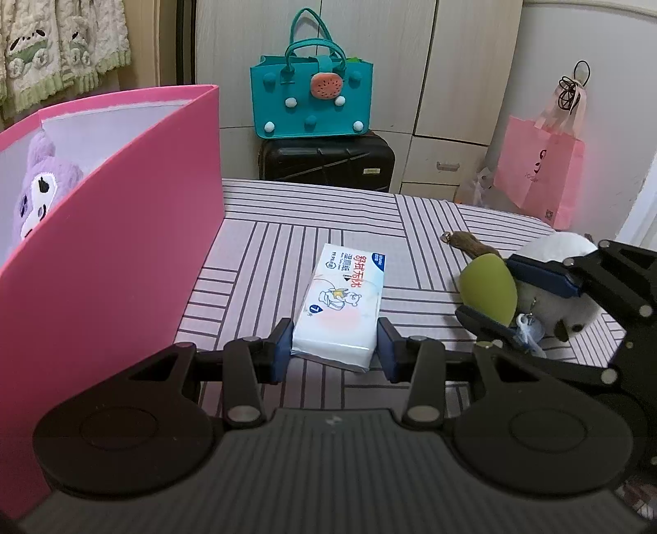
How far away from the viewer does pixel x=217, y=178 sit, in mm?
Approx. 212 millimeters.
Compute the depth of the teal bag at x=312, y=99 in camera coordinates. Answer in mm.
Approx. 671 millimeters.
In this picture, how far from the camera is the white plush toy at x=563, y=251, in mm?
Approx. 155 millimeters.
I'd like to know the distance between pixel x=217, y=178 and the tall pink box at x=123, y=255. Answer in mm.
Approx. 129 millimeters.
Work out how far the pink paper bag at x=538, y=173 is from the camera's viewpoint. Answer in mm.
Approx. 709 millimeters.
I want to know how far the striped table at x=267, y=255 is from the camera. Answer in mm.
Approx. 217 millimeters.
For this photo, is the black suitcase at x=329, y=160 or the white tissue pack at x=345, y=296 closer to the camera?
The white tissue pack.
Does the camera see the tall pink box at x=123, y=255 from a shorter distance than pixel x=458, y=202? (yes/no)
Yes.
